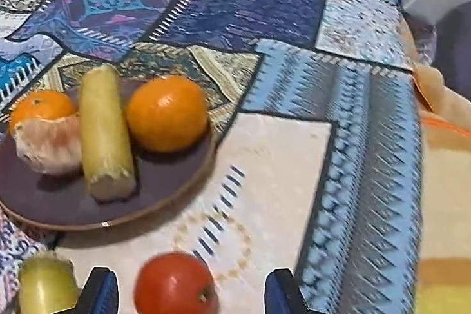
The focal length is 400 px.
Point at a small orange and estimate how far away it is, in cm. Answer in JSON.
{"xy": [165, 112], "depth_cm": 29.6}
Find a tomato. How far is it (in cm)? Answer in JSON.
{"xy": [176, 298], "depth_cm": 21.1}
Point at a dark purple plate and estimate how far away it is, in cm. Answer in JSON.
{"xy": [37, 200], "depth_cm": 29.6}
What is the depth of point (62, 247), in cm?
27.7
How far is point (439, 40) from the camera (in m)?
1.12
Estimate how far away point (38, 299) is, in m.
0.20
